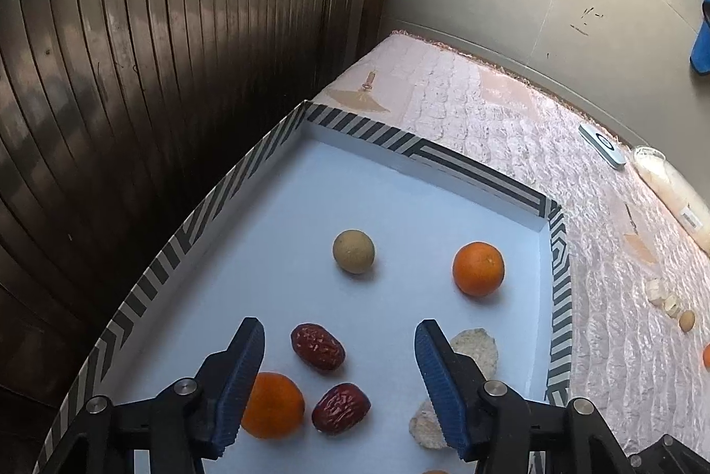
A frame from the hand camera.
If this photo were rotated 90 degrees clockwise, would the tan round fruit at (352, 247) end up above or below the small orange fruit at (478, 263)?
above
Mirror the photo across its vertical centre line. From the tan round fruit at (352, 247), which way is the small orange fruit at (478, 263) now, left or right?
left
